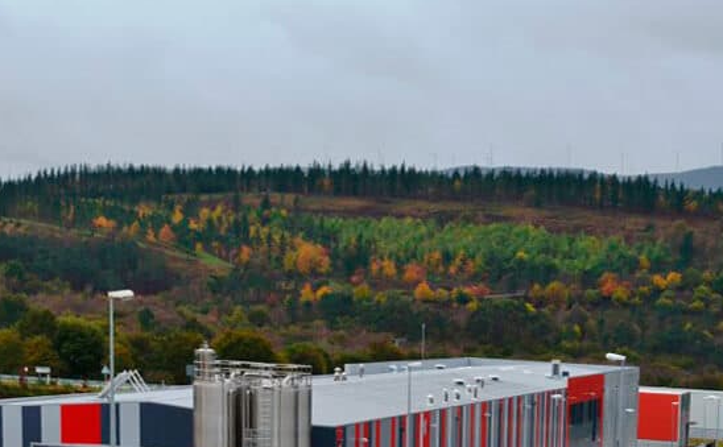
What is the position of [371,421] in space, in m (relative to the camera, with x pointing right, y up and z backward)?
(0.50, -10.09, -58.23)

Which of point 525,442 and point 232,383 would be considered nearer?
point 232,383

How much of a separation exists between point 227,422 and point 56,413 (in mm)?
10777

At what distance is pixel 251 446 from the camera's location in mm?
55264

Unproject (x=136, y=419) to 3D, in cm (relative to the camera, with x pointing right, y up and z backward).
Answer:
(-1197, -1047, -6052)

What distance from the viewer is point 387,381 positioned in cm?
7667

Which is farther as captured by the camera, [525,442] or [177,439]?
[525,442]

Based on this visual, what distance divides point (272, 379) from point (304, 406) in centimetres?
203

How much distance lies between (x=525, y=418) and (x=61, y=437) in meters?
31.7

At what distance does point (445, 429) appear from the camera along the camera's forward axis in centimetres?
6604

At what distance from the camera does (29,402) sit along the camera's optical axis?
6050cm

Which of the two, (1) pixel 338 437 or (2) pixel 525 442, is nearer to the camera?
(1) pixel 338 437

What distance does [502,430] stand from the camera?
7326 centimetres

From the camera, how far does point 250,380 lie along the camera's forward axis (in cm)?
5580

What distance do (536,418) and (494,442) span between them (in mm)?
7452

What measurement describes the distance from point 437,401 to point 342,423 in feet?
42.0

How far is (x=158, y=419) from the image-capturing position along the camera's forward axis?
60216 mm

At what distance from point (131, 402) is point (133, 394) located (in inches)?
168

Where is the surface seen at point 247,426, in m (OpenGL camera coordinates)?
(-5.56, -9.90, -55.50)

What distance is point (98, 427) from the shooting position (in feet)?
202

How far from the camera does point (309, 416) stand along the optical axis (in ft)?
182
